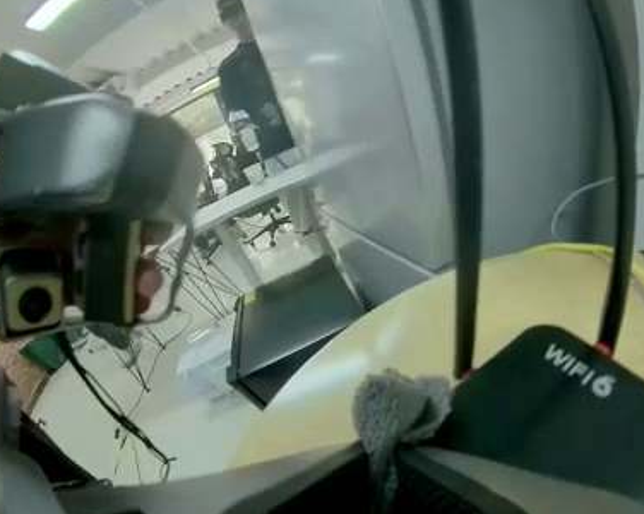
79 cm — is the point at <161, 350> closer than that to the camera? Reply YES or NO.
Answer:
NO
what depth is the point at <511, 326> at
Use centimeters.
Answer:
about 17 cm
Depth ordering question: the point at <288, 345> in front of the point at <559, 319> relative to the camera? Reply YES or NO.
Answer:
NO
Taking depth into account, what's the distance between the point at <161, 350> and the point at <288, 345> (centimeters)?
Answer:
about 188 cm
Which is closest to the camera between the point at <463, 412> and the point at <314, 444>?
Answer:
the point at <463, 412>
